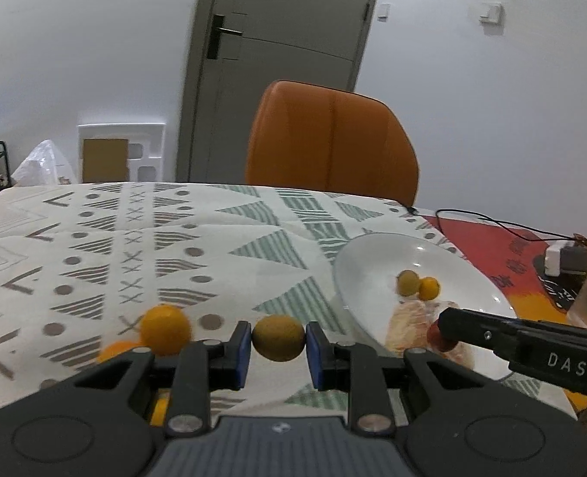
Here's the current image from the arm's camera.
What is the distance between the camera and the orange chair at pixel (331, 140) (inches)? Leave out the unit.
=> 30.3
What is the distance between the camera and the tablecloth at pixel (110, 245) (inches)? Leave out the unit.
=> 11.3
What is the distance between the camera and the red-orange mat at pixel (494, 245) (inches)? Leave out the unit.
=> 21.1
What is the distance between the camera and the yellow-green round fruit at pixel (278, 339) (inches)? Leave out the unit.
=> 5.3
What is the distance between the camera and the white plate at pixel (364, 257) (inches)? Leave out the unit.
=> 12.8
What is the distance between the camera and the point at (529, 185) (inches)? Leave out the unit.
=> 29.6
